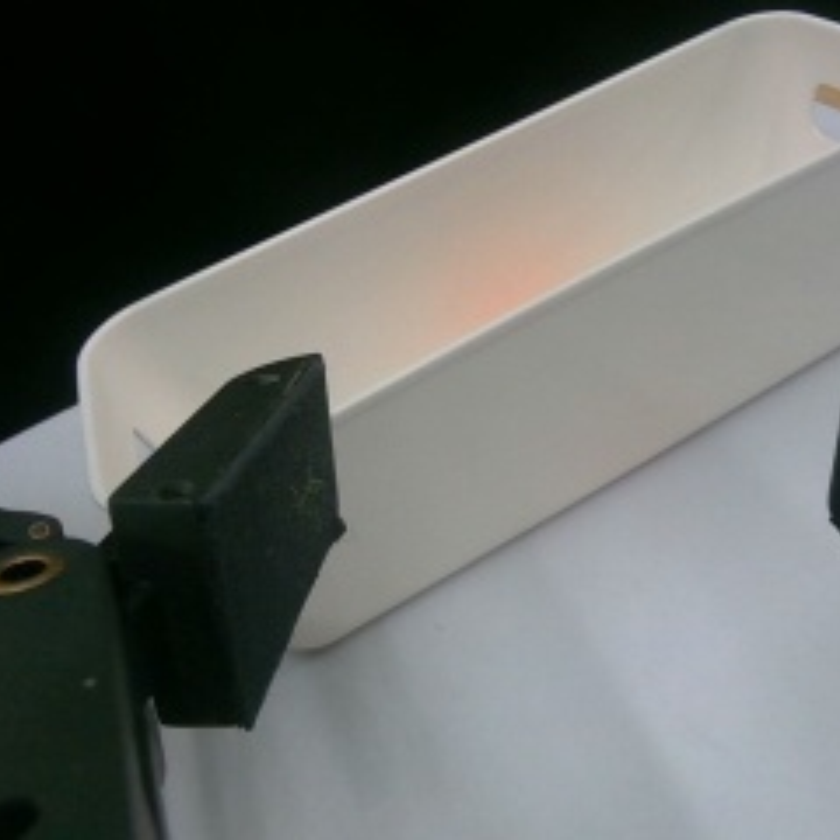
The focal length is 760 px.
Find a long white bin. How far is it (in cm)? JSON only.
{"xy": [551, 302], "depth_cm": 20.4}
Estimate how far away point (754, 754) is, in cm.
20.5
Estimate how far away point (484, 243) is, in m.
0.29
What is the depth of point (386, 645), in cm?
25.3
